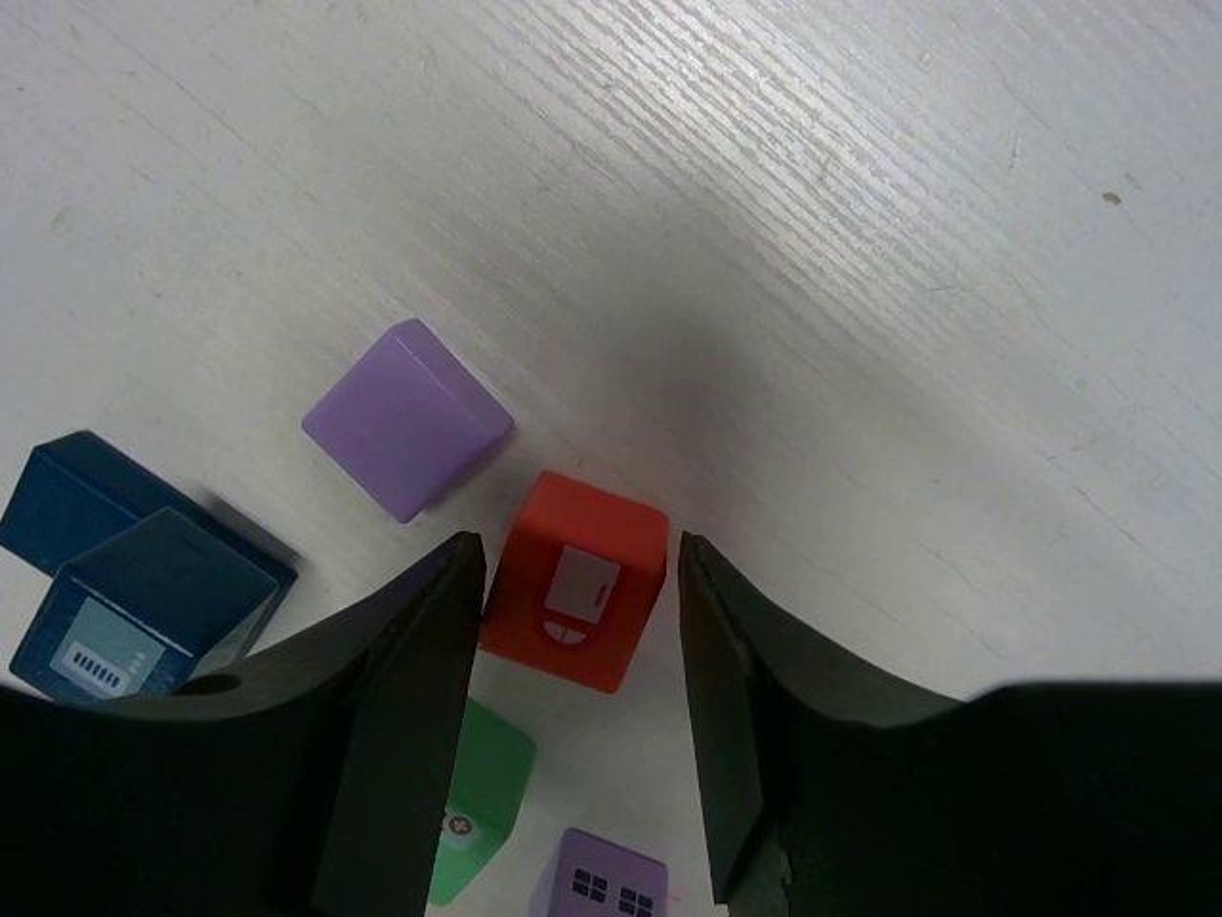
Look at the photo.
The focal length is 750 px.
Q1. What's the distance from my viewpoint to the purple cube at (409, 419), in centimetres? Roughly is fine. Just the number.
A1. 15

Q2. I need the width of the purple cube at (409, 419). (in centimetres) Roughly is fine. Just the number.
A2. 3

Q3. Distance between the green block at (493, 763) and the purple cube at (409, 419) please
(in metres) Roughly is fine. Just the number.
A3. 0.08

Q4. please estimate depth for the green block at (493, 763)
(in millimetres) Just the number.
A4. 172

